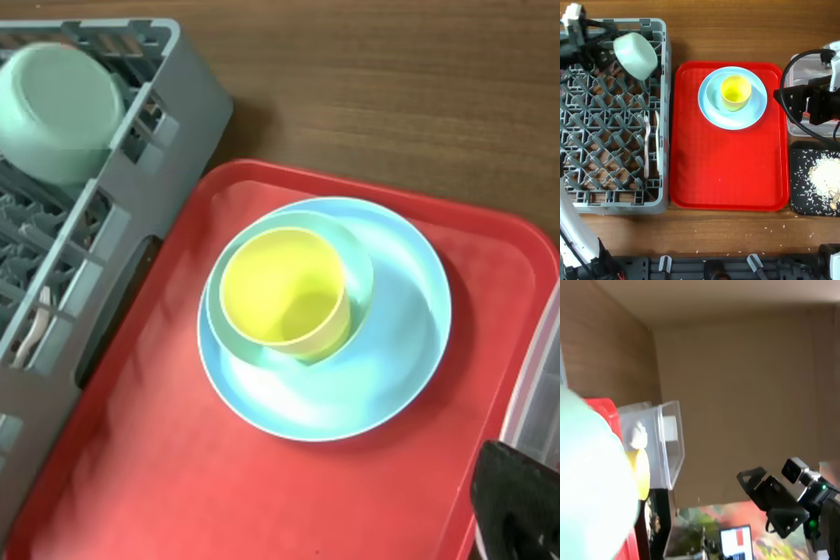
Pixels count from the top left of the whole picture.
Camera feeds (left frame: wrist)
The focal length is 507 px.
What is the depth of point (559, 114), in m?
0.370
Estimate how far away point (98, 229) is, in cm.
42.2
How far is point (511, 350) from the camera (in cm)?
32.0
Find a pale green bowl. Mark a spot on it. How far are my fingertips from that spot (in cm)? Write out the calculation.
Where the fingertips would meet: pixel (228, 463), depth ~ 9.5 cm
Pale green bowl: pixel (53, 114), depth ~ 40.1 cm
Forward = object depth - fingertip depth = 40.1 - 9.5 = 30.6 cm
Right of the fingertips ~ -14.1 cm
Down from the fingertips ~ -16.6 cm
Straight-line distance = sqrt(forward**2 + right**2 + down**2) = sqrt(30.6**2 + (-14.1)**2 + (-16.6)**2) = 37.6 cm
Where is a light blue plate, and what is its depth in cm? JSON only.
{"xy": [391, 358], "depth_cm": 34.4}
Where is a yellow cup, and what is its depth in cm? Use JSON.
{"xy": [280, 291], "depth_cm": 35.2}
